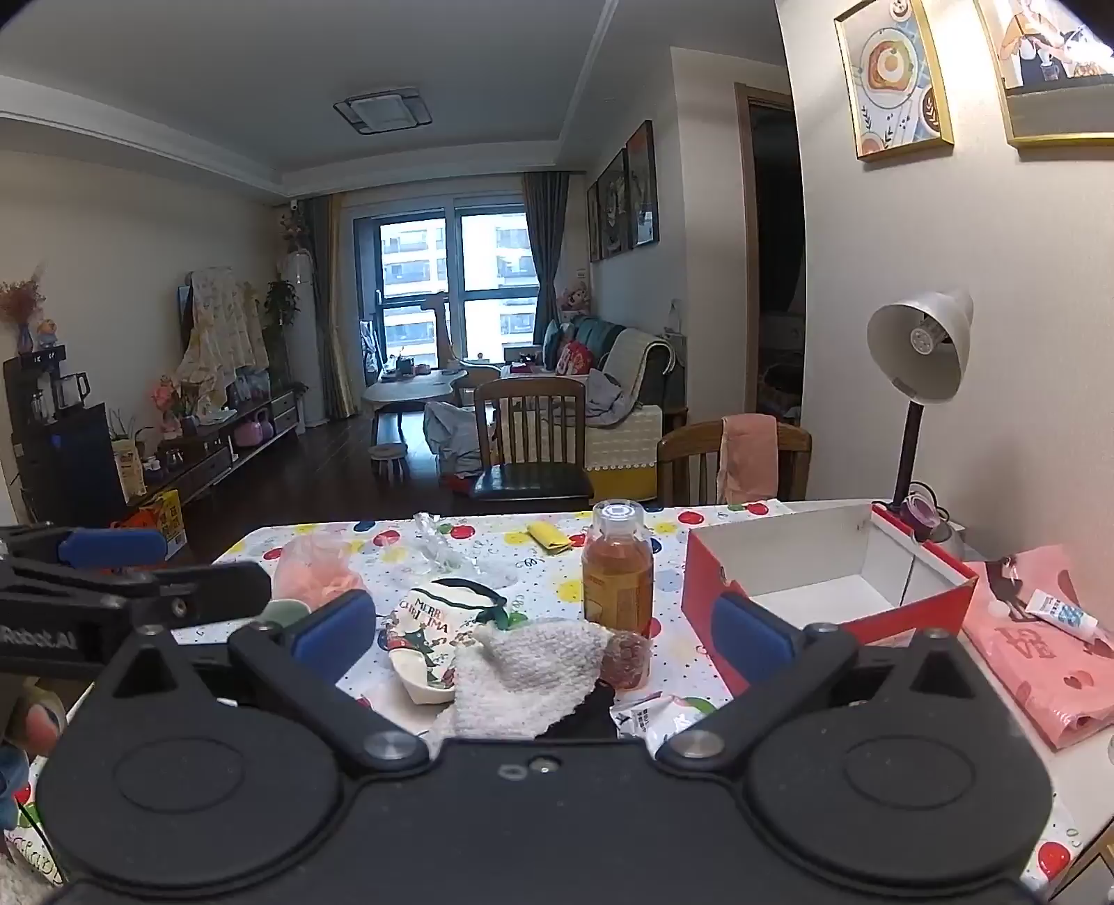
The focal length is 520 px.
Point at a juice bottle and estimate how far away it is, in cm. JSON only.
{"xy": [617, 560], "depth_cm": 42.6}
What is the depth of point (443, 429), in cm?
274.4
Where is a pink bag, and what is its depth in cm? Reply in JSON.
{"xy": [311, 573], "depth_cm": 55.6}
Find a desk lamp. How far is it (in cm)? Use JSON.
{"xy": [918, 340], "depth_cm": 49.5}
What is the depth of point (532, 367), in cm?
430.0
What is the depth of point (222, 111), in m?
2.20
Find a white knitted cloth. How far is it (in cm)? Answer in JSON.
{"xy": [528, 677], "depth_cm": 42.7}
